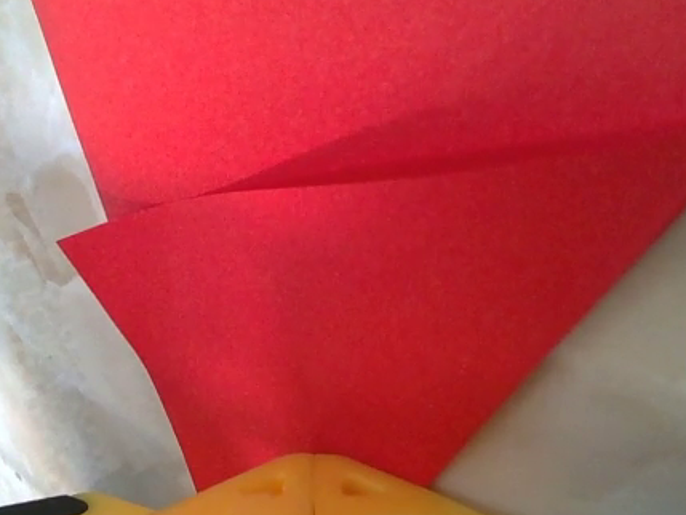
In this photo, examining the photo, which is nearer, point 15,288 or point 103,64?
point 103,64

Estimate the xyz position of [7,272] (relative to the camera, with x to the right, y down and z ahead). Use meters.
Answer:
(-0.083, 0.004, 0.150)

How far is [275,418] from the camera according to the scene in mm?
95

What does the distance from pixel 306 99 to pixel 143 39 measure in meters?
0.031

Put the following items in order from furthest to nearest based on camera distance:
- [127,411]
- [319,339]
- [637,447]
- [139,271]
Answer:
[127,411], [139,271], [319,339], [637,447]

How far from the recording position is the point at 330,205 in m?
0.074

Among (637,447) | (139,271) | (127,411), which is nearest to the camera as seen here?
(637,447)

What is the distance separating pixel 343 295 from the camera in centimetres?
7.7

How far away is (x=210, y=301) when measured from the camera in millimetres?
95

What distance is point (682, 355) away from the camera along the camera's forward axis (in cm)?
5.5

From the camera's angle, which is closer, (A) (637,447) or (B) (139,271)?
(A) (637,447)

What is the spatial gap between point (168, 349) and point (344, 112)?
5.9 cm

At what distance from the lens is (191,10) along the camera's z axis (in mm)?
78

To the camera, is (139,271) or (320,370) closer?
(320,370)

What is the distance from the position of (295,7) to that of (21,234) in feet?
0.322

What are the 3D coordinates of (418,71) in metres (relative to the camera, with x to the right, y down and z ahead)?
(0.007, -0.018, 0.061)

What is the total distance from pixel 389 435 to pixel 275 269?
0.026m

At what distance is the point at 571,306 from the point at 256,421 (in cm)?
5.7

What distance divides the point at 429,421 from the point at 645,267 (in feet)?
0.105

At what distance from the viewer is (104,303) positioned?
0.387 ft

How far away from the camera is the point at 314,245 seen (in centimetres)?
7.8

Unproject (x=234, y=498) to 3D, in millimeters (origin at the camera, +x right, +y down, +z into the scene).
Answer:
(-13, 29, 76)

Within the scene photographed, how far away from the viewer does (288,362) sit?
0.289 feet
